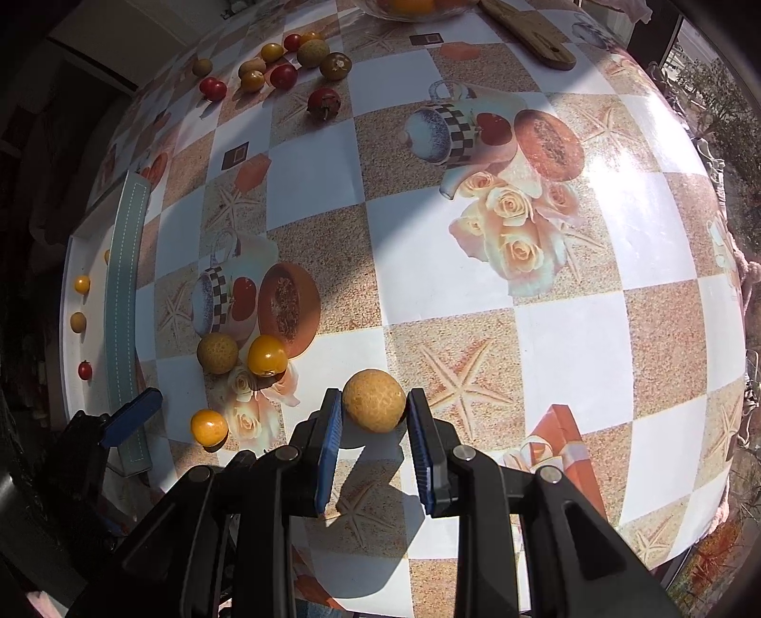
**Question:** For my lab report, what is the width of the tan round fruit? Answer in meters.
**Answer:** 0.025 m, roughly.

